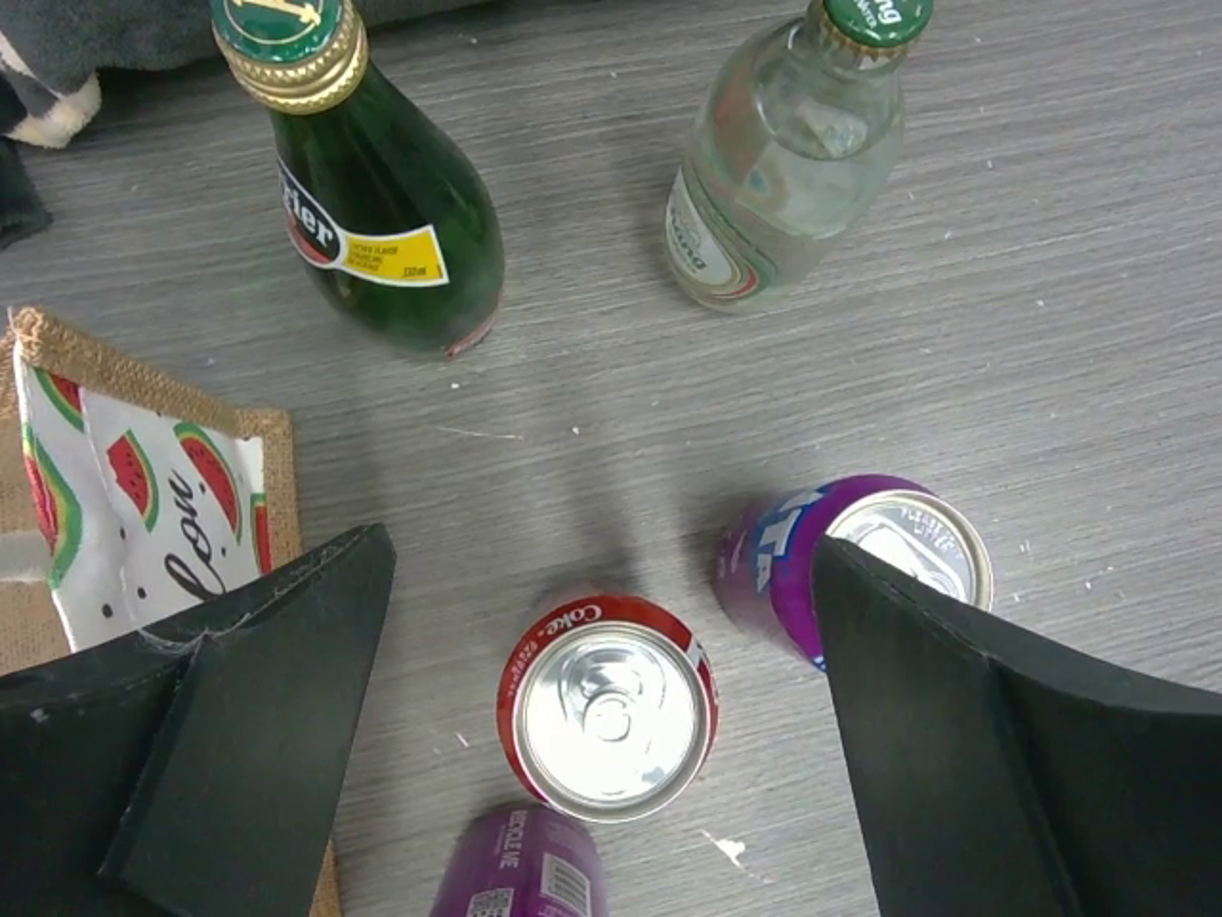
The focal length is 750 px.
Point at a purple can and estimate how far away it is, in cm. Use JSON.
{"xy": [527, 860], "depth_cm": 25.5}
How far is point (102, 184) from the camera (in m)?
0.323
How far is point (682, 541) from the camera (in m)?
0.323
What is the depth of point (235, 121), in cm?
33.0
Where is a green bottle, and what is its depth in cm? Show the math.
Location: (388, 209)
Edges: (288, 207), (428, 118)
Apparent size = sqrt((428 - 288)**2 + (207 - 118)**2) = 166 px
Physical size ~ 4.5 cm
Distance = focal length * physical size / apparent size = 750 * 4.5 / 166 = 20.3 cm
